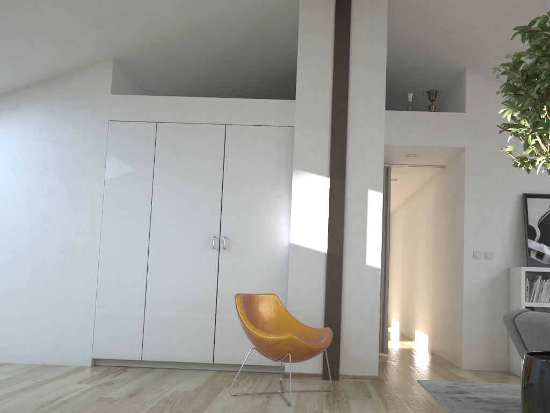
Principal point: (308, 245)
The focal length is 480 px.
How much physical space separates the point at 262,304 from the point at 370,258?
1031 mm

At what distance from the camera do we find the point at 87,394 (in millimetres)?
3261

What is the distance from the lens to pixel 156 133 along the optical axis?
4419 mm

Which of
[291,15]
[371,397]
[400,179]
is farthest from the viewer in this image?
[400,179]

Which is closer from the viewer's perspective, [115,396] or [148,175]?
[115,396]

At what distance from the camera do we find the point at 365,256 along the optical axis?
4145 mm

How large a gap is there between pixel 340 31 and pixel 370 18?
308 millimetres

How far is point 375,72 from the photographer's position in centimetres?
427

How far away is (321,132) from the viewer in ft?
13.9

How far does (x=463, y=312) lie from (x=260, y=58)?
11.7 ft

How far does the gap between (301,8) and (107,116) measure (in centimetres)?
204

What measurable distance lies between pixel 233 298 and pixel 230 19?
8.61 feet

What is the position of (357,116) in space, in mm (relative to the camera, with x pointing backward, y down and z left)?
(-4242, -1152, -445)

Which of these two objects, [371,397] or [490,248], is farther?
[490,248]

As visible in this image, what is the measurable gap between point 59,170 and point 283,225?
2131mm

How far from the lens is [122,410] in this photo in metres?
2.90

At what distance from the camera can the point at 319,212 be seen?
418cm

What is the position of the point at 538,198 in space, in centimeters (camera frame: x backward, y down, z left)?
(-492, -49, -239)

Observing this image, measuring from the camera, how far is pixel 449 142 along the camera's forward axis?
5024mm

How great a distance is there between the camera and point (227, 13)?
4404 mm

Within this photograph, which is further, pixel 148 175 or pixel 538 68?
pixel 148 175

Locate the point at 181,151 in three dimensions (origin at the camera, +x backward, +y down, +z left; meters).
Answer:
(-4.40, -0.87, 1.16)

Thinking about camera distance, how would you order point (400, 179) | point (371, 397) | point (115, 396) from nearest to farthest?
point (115, 396), point (371, 397), point (400, 179)
